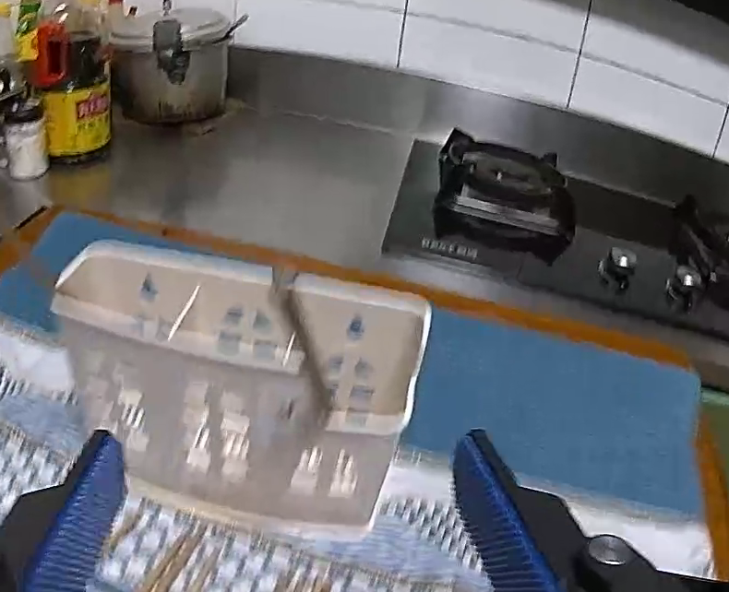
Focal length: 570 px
Is the spot at pixel [212, 409] at less than 14 centimeters from the camera?
No.
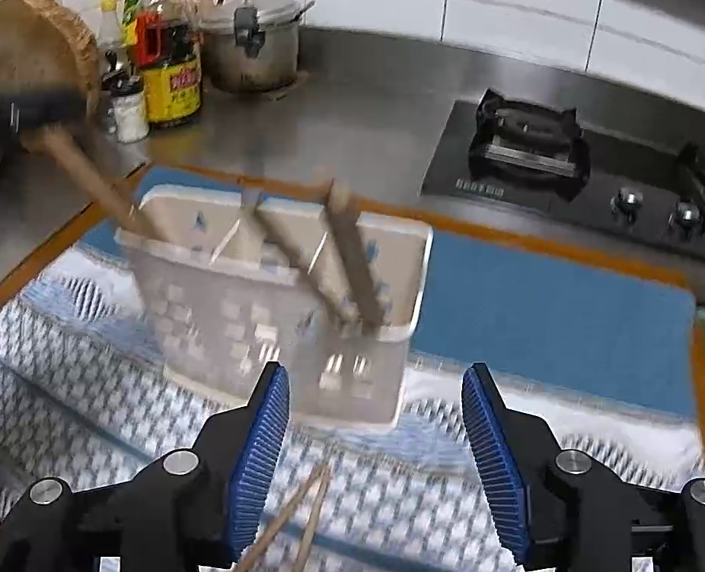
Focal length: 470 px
Is the spot at pixel [628, 224] at less than 100 centimeters from the camera?
Yes.
